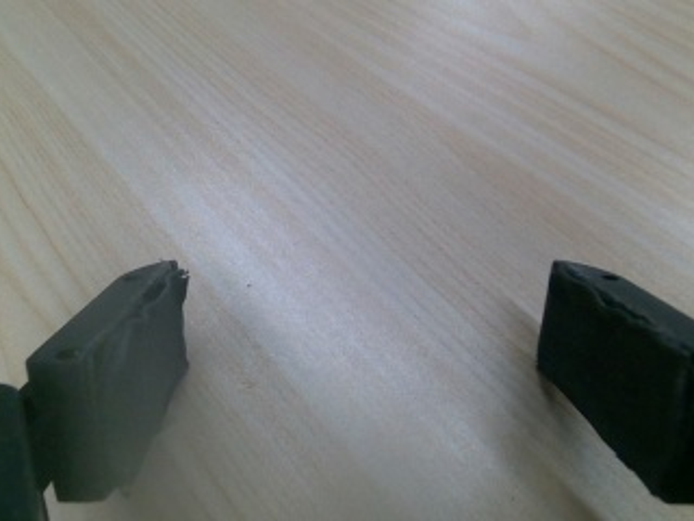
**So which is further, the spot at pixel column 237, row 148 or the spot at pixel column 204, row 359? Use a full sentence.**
As for the spot at pixel column 237, row 148 and the spot at pixel column 204, row 359, the farther away is the spot at pixel column 237, row 148.

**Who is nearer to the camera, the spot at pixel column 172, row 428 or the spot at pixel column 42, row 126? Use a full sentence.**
Between the spot at pixel column 172, row 428 and the spot at pixel column 42, row 126, the one more in the foreground is the spot at pixel column 172, row 428.

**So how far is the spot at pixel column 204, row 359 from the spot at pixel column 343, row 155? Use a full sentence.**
The Euclidean distance from the spot at pixel column 204, row 359 to the spot at pixel column 343, row 155 measures 6.7 centimeters.

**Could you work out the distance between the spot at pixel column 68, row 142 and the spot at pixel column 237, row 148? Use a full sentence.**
The straight-line distance between the spot at pixel column 68, row 142 and the spot at pixel column 237, row 148 is 5.0 centimeters.

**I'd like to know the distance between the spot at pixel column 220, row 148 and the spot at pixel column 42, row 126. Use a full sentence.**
The spot at pixel column 220, row 148 and the spot at pixel column 42, row 126 are 5.5 centimeters apart.

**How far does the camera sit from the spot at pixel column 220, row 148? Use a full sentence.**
From the lens, the spot at pixel column 220, row 148 is about 13.3 centimeters away.

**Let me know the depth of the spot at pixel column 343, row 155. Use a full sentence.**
The spot at pixel column 343, row 155 has a depth from the camera of 13.3 centimeters.

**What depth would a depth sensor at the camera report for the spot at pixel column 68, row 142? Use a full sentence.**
The camera is separated from the spot at pixel column 68, row 142 by 13.2 centimeters.

